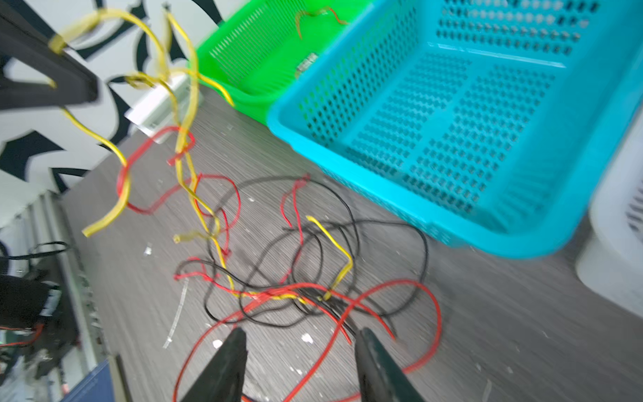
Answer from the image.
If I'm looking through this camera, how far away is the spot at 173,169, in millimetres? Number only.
421

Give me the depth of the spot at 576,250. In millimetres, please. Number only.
229

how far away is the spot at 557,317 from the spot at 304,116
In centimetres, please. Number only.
29.6

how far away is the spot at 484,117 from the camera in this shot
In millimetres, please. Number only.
311

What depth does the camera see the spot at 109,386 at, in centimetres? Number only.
24.8

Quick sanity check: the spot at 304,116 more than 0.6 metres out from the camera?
No.

